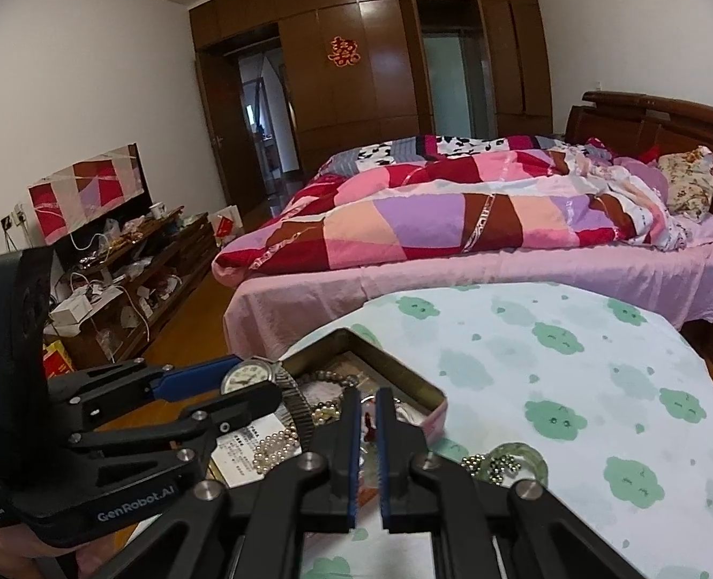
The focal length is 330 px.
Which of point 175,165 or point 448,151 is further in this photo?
point 175,165

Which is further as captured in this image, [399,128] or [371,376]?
[399,128]

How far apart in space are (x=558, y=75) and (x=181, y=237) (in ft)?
11.691

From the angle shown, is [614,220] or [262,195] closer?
[614,220]

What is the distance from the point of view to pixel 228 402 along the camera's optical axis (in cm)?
13.6

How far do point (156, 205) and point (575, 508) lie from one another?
224.8 cm

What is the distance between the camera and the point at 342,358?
362 millimetres

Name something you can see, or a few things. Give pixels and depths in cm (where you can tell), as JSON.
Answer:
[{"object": "watch", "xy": [248, 375]}, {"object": "cluttered cabinet", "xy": [121, 281], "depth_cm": 139.0}]

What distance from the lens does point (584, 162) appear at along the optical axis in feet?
3.875

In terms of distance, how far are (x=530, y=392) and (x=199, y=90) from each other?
365.5 cm

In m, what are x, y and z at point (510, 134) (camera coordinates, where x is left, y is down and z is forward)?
(-1.503, -1.568, 2.732)

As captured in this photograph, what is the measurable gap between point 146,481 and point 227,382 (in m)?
0.094

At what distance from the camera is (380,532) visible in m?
0.197

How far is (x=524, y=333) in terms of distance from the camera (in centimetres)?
35.6

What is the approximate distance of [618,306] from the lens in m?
0.344

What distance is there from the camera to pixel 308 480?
69 mm

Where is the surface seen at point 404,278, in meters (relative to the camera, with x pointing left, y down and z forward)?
(-0.122, -0.029, 0.842)

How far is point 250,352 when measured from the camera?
3.177 feet
